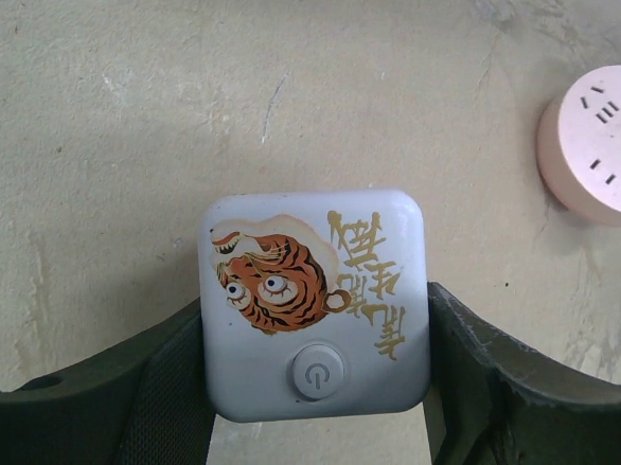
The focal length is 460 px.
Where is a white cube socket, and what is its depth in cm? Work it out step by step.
Location: (315, 303)
Opposite edges: (201, 311), (426, 297)
Size in the image = sqrt((426 - 201)**2 + (311 - 297)**2) = 225 px
Real size ~ 5.2 cm
Depth = focal length * real size / size in the image = 460 * 5.2 / 225 = 10.6 cm
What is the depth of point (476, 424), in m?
0.093
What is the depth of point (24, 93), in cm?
14.0
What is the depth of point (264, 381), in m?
0.105
